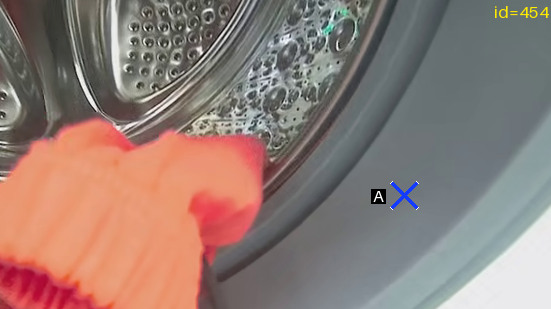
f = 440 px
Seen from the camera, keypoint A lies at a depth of 12.0 centimeters.
